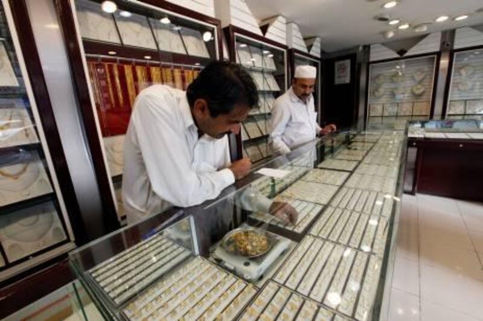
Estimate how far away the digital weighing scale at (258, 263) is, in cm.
71.3
